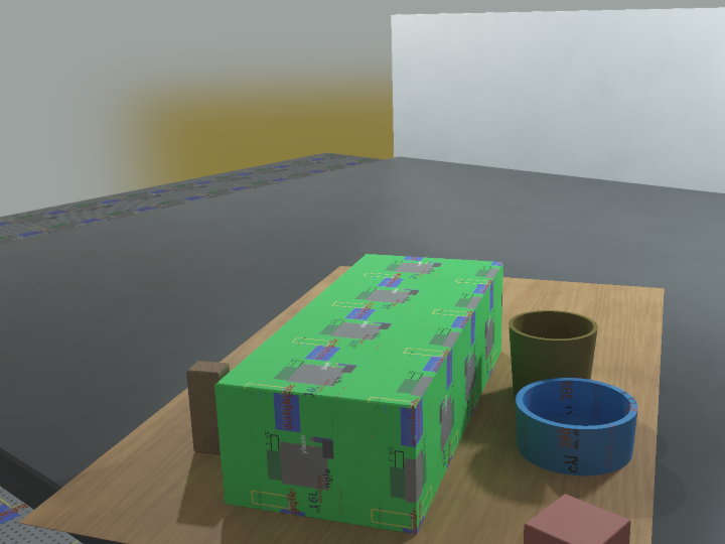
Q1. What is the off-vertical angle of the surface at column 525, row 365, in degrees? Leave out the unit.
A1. 5

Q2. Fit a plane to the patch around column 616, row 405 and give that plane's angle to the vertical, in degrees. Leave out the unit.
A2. 3

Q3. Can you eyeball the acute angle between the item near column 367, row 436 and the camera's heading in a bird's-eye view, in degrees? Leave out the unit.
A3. 19

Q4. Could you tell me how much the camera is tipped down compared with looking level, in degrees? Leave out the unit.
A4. 17

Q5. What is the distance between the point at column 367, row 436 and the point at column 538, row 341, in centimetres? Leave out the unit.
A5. 17

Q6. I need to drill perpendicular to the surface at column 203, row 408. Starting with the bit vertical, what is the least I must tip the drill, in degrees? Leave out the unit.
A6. 90

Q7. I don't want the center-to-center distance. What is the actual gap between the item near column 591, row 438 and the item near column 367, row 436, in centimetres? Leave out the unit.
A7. 3

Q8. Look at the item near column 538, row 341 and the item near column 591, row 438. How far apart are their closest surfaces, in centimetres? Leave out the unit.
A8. 1

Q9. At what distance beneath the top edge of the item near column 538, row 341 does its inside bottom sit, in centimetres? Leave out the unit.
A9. 5

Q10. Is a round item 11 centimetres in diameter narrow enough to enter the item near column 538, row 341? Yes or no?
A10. No

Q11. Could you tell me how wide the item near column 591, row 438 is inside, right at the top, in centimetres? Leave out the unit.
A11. 6

